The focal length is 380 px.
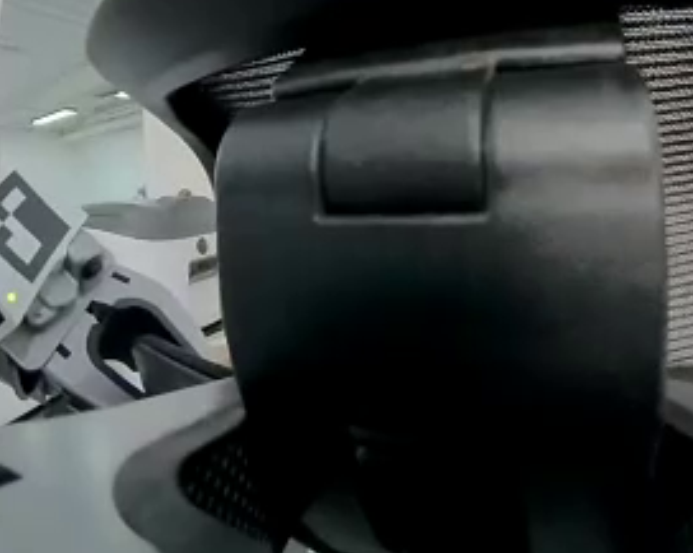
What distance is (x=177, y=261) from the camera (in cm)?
120.6

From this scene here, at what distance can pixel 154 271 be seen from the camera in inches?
45.37

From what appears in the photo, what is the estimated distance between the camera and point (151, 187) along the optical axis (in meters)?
1.853

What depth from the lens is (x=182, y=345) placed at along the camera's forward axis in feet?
0.912

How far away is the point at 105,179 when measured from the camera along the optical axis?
5124mm
